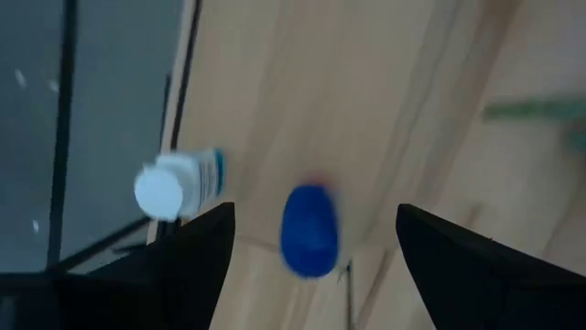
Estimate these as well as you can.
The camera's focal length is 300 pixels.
To have a horizontal scan of the image reach the white-capped bottle located at (175, 186) before the blue bottle located at (309, 228), should it begin at the left or right edge? -> left
Suppose the blue bottle located at (309, 228) gets packed so it sits right over the white-capped bottle located at (175, 186). In the photo, does the blue bottle located at (309, 228) move left or right? -> left
